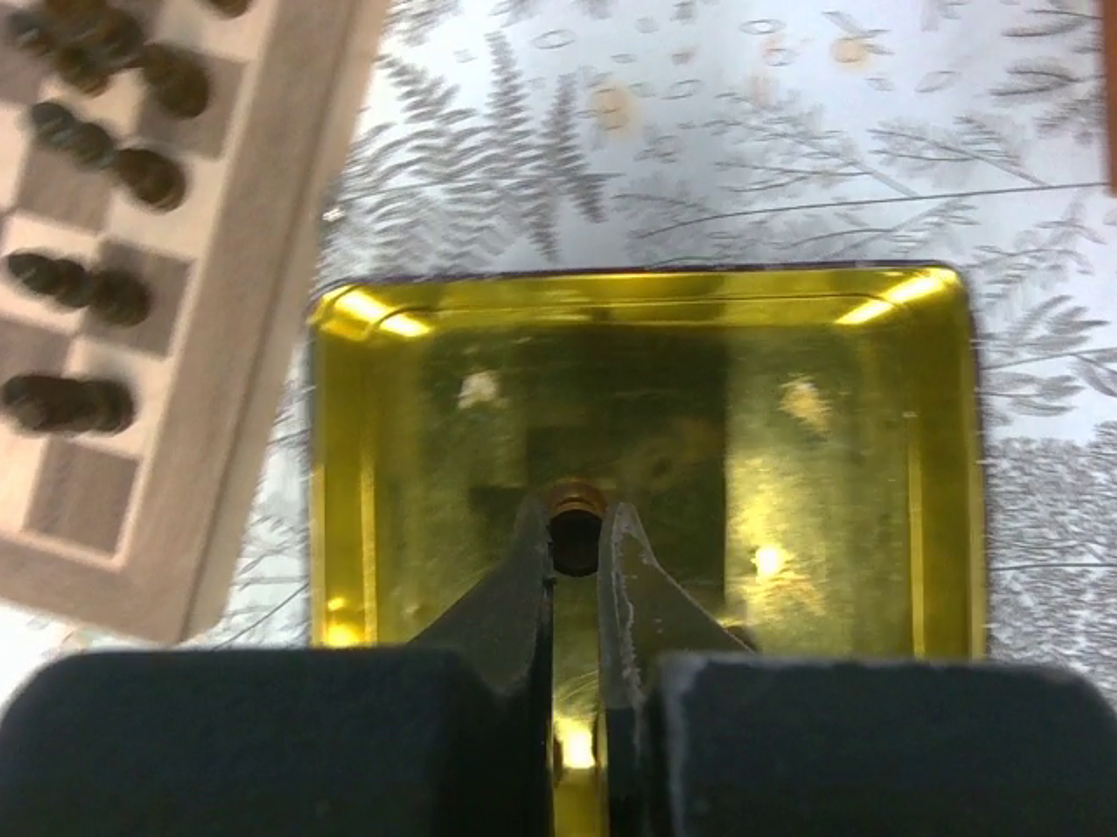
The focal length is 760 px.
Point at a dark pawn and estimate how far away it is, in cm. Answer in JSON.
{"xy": [177, 79], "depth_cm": 21.0}
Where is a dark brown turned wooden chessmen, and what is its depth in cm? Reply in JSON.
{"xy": [54, 405], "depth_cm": 19.3}
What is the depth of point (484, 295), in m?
0.224
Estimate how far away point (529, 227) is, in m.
0.243
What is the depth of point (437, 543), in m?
0.240
